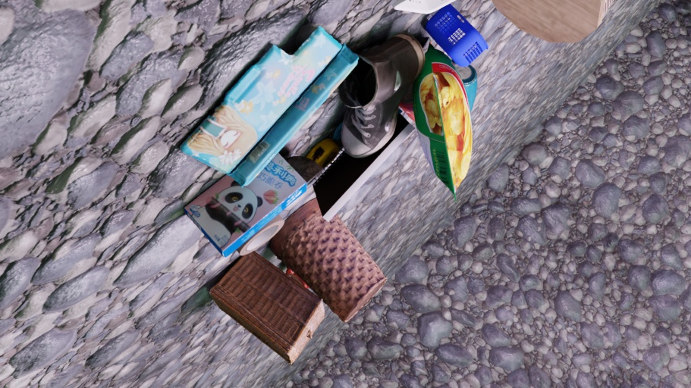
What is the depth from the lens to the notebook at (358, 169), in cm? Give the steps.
Edges: (404, 118), (319, 207)
Actual size across the view ≈ 21.3 cm
Size in the image = sqrt((404 - 319)^2 + (207 - 118)^2) = 123 px
Focal length ≈ 700 px
Depth = focal length * actual size / size in the image = 700 * 21.3 / 123 = 121.2 cm
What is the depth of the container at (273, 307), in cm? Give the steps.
Edges: (226, 271), (311, 338)
Actual size across the view ≈ 20.0 cm
Size in the image = sqrt((311 - 226)^2 + (338 - 271)^2) = 108 px
Depth = focal length * actual size / size in the image = 700 * 20.0 / 108 = 129.6 cm
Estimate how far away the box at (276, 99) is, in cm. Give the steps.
Edges: (330, 35), (210, 167)
Actual size across the view ≈ 22.9 cm
Size in the image = sqrt((330 - 210)^2 + (167 - 35)^2) = 178 px
Depth = focal length * actual size / size in the image = 700 * 22.9 / 178 = 90.1 cm
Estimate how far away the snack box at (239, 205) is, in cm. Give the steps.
Edges: (203, 234), (287, 163)
Actual size across the view ≈ 15.6 cm
Size in the image = sqrt((287 - 203)^2 + (234 - 163)^2) = 110 px
Depth = focal length * actual size / size in the image = 700 * 15.6 / 110 = 99.3 cm
